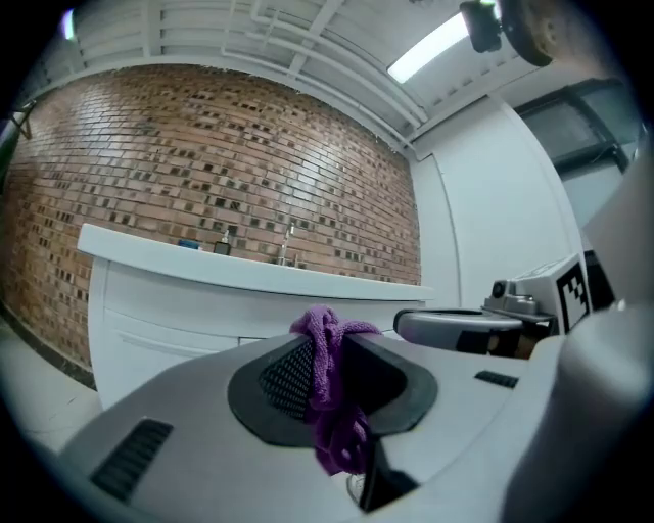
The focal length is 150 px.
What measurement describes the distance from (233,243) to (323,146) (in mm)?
958

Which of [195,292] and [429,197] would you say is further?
[429,197]

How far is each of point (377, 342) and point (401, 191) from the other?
1.751 metres

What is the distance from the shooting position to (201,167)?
611 millimetres

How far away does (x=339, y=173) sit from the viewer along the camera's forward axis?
1.066 meters

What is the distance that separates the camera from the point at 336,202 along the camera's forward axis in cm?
101.1

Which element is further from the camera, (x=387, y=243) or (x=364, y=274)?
(x=387, y=243)

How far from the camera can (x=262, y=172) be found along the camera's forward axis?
2.548 feet

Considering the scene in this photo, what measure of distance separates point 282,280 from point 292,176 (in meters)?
0.823

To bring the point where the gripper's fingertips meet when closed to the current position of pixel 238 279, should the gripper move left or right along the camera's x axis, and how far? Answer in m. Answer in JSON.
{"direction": "left", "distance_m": 0.152}

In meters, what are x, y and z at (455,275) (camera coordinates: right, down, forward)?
(1.130, 0.159, 1.137)

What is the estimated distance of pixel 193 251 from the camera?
198mm

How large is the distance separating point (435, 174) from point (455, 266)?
104.8 centimetres

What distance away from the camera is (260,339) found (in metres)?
0.268

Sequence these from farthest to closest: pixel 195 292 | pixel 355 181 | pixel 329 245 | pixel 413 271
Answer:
pixel 413 271, pixel 355 181, pixel 329 245, pixel 195 292

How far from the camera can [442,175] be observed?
4.325 ft

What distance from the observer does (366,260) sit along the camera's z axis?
1.068 m

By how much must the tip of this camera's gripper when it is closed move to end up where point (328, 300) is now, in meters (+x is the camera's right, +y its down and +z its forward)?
(-0.006, 0.048, 0.242)

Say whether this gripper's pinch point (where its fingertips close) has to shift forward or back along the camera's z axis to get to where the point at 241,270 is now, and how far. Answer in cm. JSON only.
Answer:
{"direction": "forward", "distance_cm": 12.3}

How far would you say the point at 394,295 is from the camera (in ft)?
1.352

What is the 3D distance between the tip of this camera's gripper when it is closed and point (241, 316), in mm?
233

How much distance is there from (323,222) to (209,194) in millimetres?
646

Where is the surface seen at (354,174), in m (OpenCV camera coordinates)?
(0.211, -0.671, 1.144)

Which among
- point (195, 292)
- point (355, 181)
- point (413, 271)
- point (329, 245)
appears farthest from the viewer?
point (413, 271)

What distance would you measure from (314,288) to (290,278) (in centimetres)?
5.1

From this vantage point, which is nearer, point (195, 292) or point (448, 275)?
point (195, 292)

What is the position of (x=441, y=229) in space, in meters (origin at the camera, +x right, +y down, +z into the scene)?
(1.125, -0.277, 1.308)
